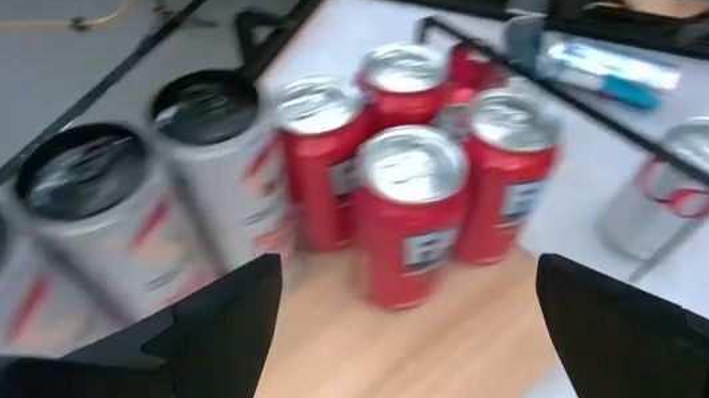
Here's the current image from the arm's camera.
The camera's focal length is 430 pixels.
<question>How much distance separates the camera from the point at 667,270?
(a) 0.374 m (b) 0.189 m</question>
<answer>a</answer>
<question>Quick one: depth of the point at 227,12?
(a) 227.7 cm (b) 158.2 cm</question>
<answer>a</answer>
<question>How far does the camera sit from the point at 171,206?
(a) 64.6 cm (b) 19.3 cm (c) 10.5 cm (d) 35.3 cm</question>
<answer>b</answer>
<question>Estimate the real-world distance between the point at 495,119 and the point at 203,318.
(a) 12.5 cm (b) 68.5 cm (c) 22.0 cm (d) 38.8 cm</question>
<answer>c</answer>
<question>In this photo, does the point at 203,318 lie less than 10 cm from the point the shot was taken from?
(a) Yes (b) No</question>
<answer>a</answer>
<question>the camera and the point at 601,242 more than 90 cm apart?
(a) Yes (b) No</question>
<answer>b</answer>
